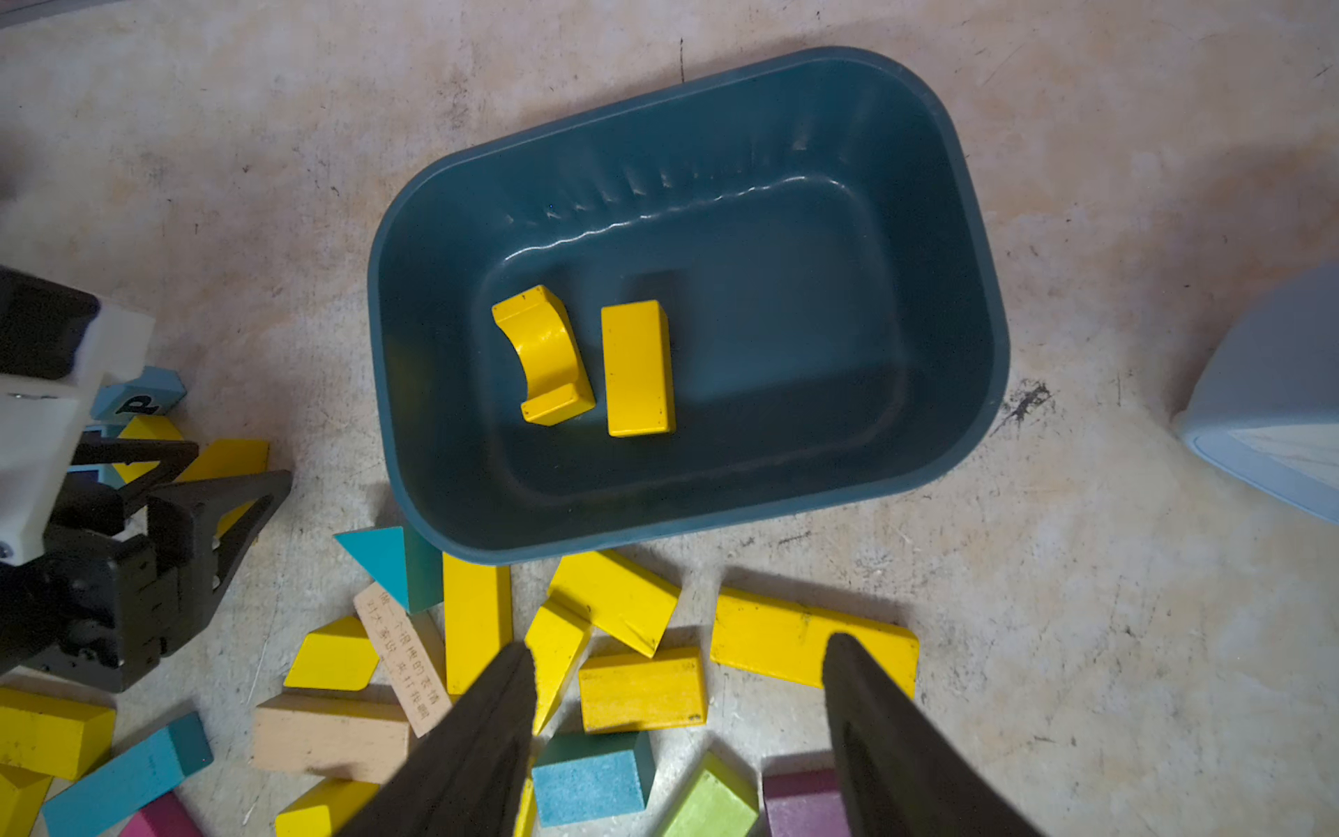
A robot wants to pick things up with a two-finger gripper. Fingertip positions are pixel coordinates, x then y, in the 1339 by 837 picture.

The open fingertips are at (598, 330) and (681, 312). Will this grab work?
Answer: Yes

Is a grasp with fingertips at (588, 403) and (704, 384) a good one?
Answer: No

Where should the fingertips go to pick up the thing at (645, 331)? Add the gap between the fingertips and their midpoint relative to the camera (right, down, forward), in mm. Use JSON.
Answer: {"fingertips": [[643, 288], [648, 466]], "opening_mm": 85, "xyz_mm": [-14, -17, 239]}

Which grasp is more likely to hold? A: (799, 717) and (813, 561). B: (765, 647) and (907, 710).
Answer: A

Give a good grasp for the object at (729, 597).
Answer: [[801, 700], [817, 580]]

